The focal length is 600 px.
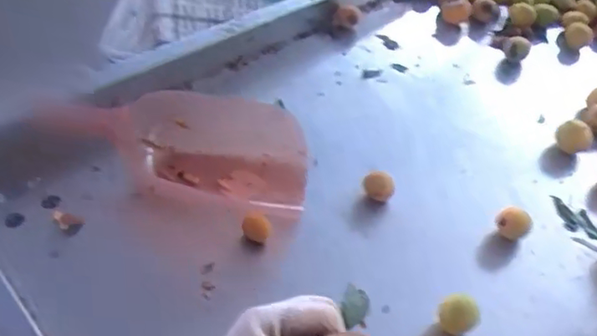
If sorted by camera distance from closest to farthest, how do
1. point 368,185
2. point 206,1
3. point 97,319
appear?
point 97,319
point 368,185
point 206,1

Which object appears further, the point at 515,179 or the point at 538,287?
the point at 515,179

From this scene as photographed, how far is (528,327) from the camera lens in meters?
0.58

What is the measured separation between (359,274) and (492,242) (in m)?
0.16

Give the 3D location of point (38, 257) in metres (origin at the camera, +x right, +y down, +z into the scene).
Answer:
(-0.251, 0.086, 0.581)

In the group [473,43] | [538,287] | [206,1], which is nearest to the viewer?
[538,287]

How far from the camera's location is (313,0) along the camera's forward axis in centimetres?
90.4

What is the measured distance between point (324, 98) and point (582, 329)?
0.42 m

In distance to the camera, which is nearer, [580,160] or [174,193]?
[174,193]

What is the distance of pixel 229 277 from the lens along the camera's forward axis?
59.9cm

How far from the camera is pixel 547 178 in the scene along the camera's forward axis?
0.75 m

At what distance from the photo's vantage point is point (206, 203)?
0.62 m

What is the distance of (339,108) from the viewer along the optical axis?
2.653 ft

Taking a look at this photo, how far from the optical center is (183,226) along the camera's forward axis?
62.4 centimetres

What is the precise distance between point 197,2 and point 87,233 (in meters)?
0.89

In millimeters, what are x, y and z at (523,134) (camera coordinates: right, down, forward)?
(296, -45, 793)

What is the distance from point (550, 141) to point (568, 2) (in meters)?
0.34

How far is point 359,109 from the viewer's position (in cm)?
80.6

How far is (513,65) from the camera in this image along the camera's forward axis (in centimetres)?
89.0

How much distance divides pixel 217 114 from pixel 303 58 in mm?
201

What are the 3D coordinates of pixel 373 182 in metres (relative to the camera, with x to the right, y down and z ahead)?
(0.084, 0.016, 0.674)

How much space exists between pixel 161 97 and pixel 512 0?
615 millimetres
